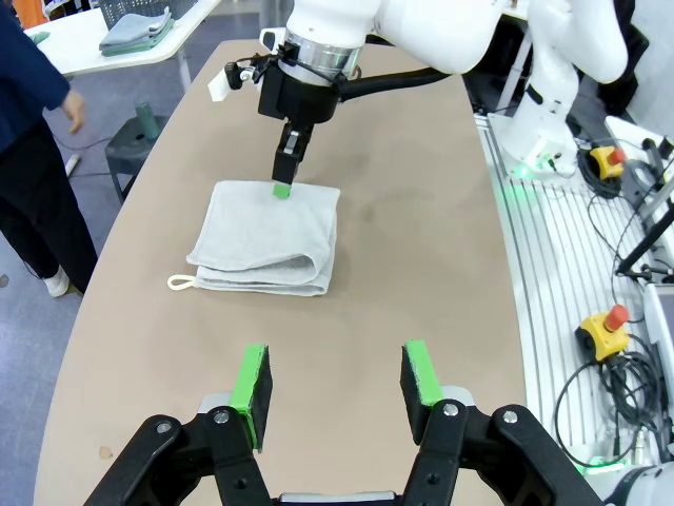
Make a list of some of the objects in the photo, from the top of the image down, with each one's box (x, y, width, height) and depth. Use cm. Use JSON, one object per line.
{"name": "gray folded cloth", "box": [99, 7, 72, 44], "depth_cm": 83.2}
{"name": "black stool", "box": [104, 116, 64, 87], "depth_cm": 127.0}
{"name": "white folded towel", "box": [168, 181, 172, 115], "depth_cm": 51.6}

